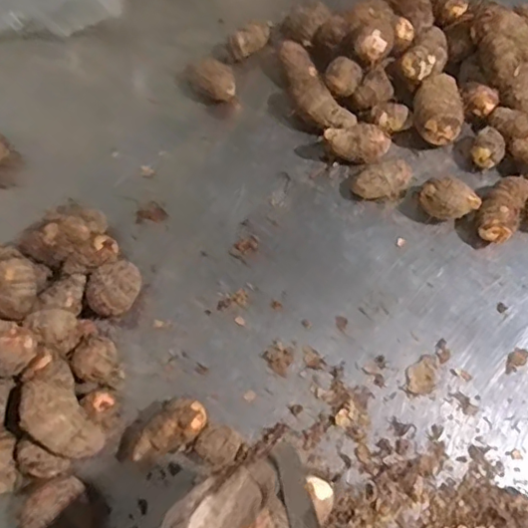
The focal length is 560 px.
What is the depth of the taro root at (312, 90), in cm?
67.2
